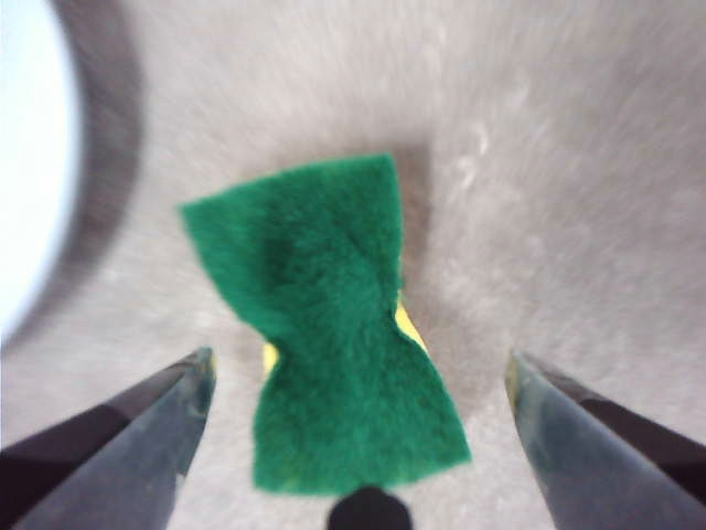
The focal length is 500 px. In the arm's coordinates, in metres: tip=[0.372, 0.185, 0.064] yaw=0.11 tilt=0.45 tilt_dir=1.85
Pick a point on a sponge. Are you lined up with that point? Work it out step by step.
Sponge: at (332, 332)
Going straight down, the gripper lands at: (365, 352)
Error right in the picture: about -0.009 m
Error up in the picture: about 0.006 m
Picture right, in the arm's axes = (cos(yaw), sin(yaw)) = (cos(0.11), sin(0.11)) = (0.994, 0.110)
Picture up, in the arm's axes = (-sin(yaw), cos(yaw)) = (-0.110, 0.994)
Move = error right * picture right + error up * picture up = -0.009 * (0.994, 0.110) + 0.006 * (-0.110, 0.994) = (-0.010, 0.005) m
Goal = tip + move = (0.372, 0.185) + (-0.010, 0.005) = (0.362, 0.190) m
Distance to move = sqrt((-0.010)^2 + 0.005^2) = 0.011 m
Lined up (within 0.02 m)? 0.011 < 0.02, so yes
